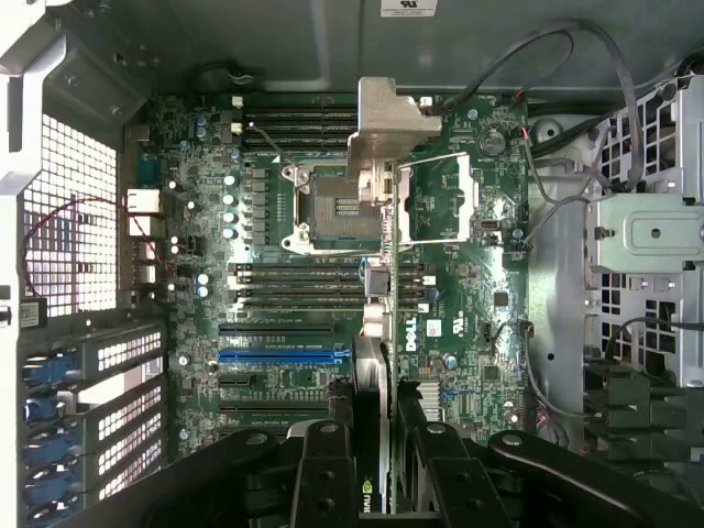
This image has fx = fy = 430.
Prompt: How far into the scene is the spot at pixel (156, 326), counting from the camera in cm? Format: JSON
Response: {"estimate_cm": 32.4}

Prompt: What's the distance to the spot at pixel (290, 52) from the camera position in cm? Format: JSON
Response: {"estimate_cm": 28.7}

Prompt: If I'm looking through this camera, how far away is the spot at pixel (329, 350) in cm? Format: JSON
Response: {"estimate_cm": 34.1}

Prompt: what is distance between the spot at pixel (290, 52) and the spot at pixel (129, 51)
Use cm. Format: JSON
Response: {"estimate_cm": 10.0}

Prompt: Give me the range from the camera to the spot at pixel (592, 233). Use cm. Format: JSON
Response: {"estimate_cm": 26.8}

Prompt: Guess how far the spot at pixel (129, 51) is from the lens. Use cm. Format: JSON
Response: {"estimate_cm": 26.5}

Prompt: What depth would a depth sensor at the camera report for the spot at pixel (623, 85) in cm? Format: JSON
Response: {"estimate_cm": 26.1}

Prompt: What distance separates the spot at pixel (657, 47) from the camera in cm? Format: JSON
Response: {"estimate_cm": 27.5}

